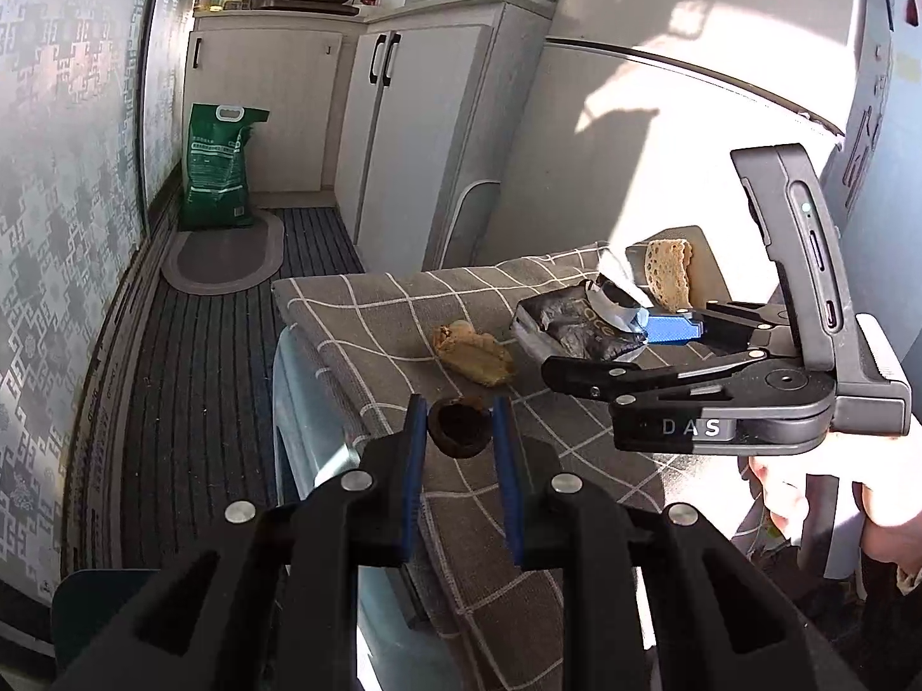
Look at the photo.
The green bag at column 219, row 167 and the floor mat at column 225, row 259: distance (cm)? Roughly is fine. Say it as you would aloud.
thirty-two centimetres
The crumpled brown scrap at column 476, row 358 or the floor mat at column 225, row 259: which one is nearer the camera?
the crumpled brown scrap
Tell me the distance between the camera and the green bag at column 219, row 167. Answer in cm. Roughly is fine. Say it as you would aloud.
one hundred two centimetres
